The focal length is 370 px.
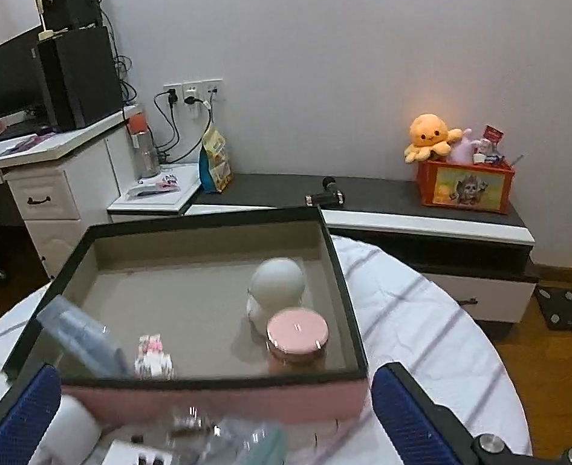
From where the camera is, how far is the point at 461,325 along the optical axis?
0.329 metres

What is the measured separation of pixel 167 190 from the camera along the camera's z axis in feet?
4.192

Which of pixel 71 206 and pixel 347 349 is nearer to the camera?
pixel 347 349

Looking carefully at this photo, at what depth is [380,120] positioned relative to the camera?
1301mm

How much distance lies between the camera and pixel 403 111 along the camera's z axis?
49.93 inches

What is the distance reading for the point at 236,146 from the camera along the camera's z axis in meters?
1.451

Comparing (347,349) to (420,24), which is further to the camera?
(420,24)

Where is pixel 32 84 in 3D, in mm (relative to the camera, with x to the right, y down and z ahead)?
(-1050, -676, 1246)

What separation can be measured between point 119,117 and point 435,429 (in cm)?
146.2

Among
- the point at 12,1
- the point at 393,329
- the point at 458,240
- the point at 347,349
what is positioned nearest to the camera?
the point at 347,349

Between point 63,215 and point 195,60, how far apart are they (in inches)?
29.74

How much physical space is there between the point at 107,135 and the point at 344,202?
88.0 cm

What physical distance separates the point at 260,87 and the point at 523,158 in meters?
1.061

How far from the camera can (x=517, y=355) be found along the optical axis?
43.75 inches

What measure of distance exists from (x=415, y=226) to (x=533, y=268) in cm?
48.0

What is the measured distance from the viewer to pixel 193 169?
1.446 m

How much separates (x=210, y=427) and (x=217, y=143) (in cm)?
123.4

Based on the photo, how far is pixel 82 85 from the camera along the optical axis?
43.88 inches

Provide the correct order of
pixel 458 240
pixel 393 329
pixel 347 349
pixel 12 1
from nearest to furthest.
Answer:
pixel 347 349
pixel 393 329
pixel 458 240
pixel 12 1

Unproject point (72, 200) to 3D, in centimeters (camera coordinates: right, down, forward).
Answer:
(-68.0, -11.4, 105.9)

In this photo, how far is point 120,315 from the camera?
351 mm

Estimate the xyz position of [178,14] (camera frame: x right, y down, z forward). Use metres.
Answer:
(-0.365, -0.839, 1.201)

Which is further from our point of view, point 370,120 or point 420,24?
point 370,120
